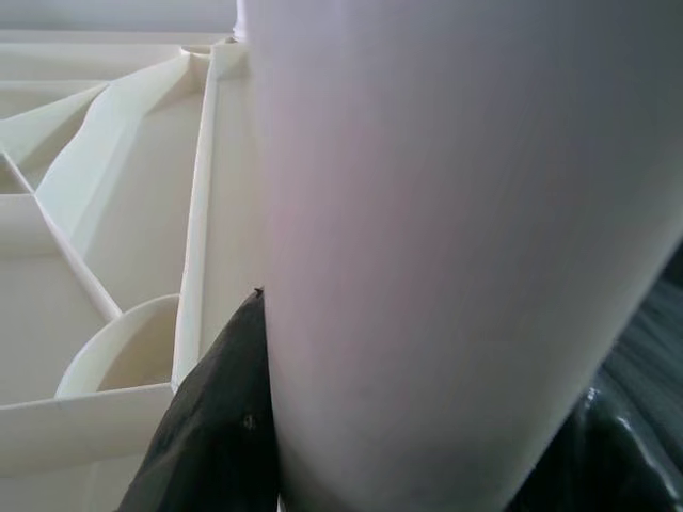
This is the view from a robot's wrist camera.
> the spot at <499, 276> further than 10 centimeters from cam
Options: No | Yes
No
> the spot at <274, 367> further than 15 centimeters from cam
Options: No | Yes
No
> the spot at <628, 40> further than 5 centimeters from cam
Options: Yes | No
No
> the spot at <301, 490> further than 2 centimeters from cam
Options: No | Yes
Yes
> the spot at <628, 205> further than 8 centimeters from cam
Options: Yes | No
No
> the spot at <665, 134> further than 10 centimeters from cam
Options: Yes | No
No
